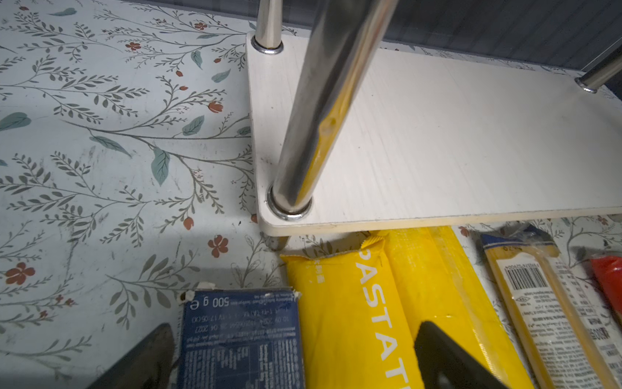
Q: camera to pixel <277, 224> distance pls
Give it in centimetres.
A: 15.1 cm
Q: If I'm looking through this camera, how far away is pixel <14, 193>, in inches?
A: 6.7 in
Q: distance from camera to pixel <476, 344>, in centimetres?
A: 18.7 cm
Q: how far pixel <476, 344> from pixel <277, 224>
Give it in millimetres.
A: 167 mm
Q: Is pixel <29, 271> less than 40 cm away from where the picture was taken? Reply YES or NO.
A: YES
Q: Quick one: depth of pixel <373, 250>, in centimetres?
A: 20.2 cm
